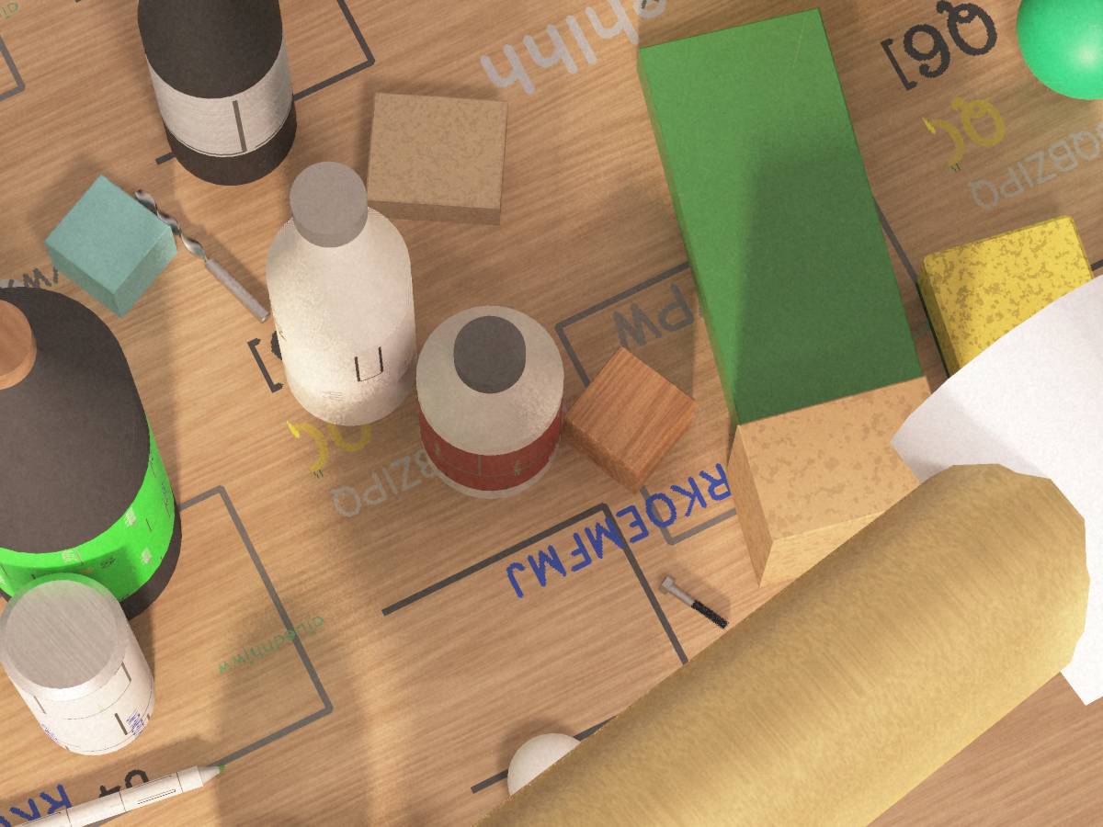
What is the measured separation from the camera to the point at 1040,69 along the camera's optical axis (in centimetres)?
167.6

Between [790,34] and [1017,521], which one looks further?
[790,34]

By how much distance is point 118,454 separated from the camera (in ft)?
4.690

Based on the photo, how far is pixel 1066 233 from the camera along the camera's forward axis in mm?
1656

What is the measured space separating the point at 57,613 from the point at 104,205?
8.89 inches

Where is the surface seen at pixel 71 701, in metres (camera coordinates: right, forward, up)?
(-0.194, 1.504, -0.116)

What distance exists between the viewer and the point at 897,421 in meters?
1.579

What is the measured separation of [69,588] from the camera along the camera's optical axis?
1.509 meters

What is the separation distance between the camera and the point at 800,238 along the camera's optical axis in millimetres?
1663

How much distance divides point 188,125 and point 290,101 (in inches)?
2.25

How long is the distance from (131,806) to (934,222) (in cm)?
44.7

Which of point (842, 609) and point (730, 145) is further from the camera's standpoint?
point (730, 145)

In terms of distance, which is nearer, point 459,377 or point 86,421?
point 86,421

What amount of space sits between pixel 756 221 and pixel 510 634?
21.4 centimetres

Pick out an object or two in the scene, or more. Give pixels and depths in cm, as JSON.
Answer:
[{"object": "bolt", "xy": [691, 601], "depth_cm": 164.1}]

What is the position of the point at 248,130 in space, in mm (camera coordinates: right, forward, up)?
(-133, 1632, 124)

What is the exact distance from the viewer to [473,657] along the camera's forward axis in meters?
1.640

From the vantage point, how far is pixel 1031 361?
3.998 ft
